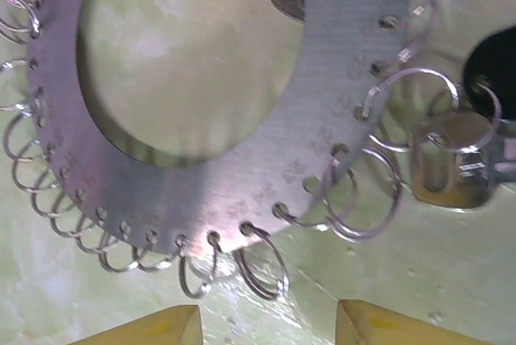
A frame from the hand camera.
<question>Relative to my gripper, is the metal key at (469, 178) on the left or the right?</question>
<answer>Going by the photo, right.</answer>
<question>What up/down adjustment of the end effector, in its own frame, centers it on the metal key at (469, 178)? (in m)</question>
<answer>Shift 0.02m up.</answer>
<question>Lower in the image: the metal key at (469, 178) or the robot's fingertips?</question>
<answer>In the image, the robot's fingertips appear lower than the metal key at (469, 178).</answer>
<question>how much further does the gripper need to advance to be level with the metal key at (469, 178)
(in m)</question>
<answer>0.03m in the pointing direction.</answer>
